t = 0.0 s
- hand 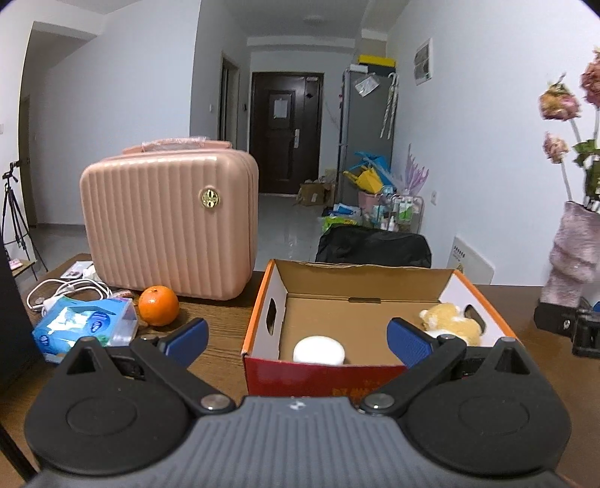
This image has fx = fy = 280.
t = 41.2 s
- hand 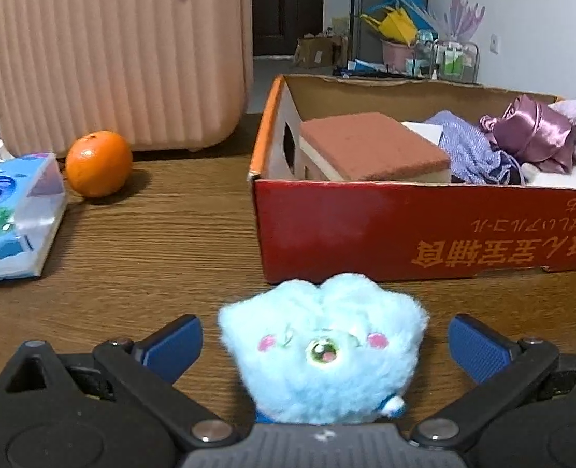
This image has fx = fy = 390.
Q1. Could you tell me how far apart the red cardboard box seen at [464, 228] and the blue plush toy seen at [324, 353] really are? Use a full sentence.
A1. Between the red cardboard box seen at [464, 228] and the blue plush toy seen at [324, 353], the distance is 10.9 cm.

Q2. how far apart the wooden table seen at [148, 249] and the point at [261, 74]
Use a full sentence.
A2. distance from the wooden table seen at [148, 249] to the point at [261, 74] is roughly 371.5 cm

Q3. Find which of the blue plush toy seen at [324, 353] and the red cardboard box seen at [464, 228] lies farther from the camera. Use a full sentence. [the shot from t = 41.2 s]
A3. Seen from the camera, of the blue plush toy seen at [324, 353] and the red cardboard box seen at [464, 228] the further one is the red cardboard box.

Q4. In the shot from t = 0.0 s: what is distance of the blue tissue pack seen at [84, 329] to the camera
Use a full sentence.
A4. The blue tissue pack seen at [84, 329] is at a depth of 26.3 cm.

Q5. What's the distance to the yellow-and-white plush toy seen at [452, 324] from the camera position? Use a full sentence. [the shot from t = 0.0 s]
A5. The camera sees the yellow-and-white plush toy seen at [452, 324] at a depth of 32.2 cm.

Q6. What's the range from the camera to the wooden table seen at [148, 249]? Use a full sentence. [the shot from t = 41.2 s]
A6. Looking through the camera, the wooden table seen at [148, 249] is about 25.9 cm away.

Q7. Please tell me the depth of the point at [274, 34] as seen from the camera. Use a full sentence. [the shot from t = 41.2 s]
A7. Relative to the camera, the point at [274, 34] sits at a depth of 411.1 cm.

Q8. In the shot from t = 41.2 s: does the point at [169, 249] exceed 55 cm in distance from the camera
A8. no

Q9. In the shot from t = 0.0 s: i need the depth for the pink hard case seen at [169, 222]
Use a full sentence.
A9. From where the picture was taken, the pink hard case seen at [169, 222] is about 37.5 cm away.

